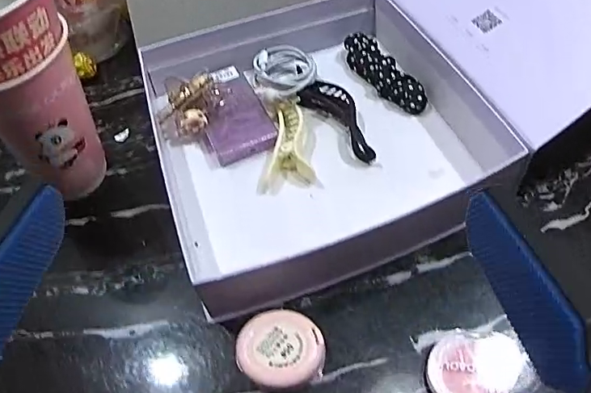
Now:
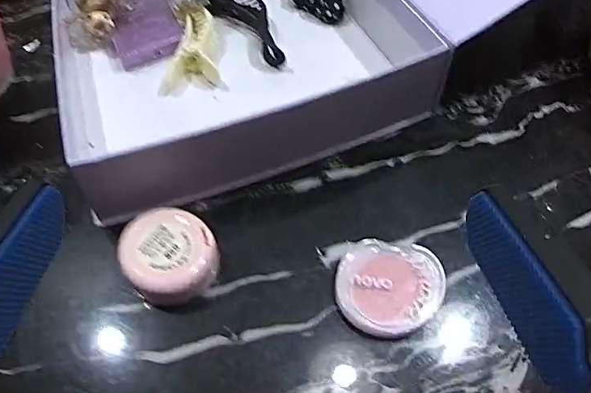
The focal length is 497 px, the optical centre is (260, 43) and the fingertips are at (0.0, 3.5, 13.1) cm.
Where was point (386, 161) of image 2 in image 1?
[469, 252]
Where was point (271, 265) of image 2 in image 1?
[369, 353]
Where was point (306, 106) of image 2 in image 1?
[405, 217]
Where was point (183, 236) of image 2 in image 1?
[296, 336]
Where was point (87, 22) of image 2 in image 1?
[182, 120]
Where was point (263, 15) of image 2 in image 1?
[352, 110]
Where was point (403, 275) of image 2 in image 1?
[485, 359]
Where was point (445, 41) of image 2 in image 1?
[526, 146]
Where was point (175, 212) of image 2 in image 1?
[287, 314]
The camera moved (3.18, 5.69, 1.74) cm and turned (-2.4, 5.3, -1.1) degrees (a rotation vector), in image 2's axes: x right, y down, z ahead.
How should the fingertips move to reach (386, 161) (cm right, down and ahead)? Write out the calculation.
Same point in image 1: (469, 252)
Lens distortion: too large to triangulate
Depth by eye ≈ 28.6 cm
Right of the camera ≈ 7.6 cm
Down from the camera ≈ 7.1 cm
Offset = (right, down, depth) - fingertips = (7.6, 7.1, 28.6) - (0.0, 3.5, 13.1) = (7.6, 3.6, 15.5) cm
Between the fingers? no
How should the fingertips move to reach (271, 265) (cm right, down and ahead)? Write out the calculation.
Same point in image 1: (369, 353)
Lens distortion: too large to triangulate
Depth by eye ≈ 23.9 cm
Right of the camera ≈ 0.5 cm
Down from the camera ≈ 11.5 cm
Offset = (right, down, depth) - fingertips = (0.5, 11.5, 23.9) - (0.0, 3.5, 13.1) = (0.5, 8.0, 10.8) cm
Between the fingers? no
